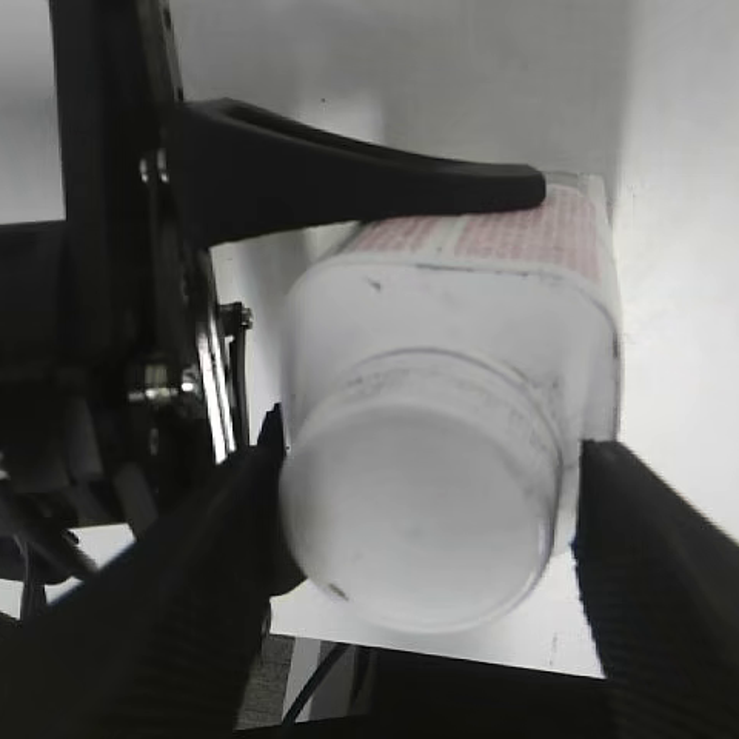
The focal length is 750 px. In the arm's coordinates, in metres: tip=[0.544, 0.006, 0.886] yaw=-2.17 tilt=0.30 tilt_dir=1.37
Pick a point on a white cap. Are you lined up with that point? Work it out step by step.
White cap: at (422, 531)
Where the gripper would land: (426, 499)
Offset right in the picture ≈ 0.005 m
Offset up in the picture ≈ 0.014 m (measured parallel to the ground, though from here the point appears below the landing spot)
Picture right, in the arm's axes = (cos(yaw), sin(yaw)) = (cos(-2.17), sin(-2.17)) = (-0.564, -0.826)
Picture up, in the arm's axes = (-sin(yaw), cos(yaw)) = (0.826, -0.564)
Move = offset right * picture right + offset up * picture up = 0.005 * (-0.564, -0.826) + 0.014 * (0.826, -0.564) = (0.009, -0.012) m
Target = tip + move = (0.544, 0.006) + (0.009, -0.012) = (0.553, -0.006) m
Distance to move = sqrt(0.009^2 + (-0.012)^2) = 0.015 m
Lined up (within 0.02 m)? 0.015 < 0.02, so yes
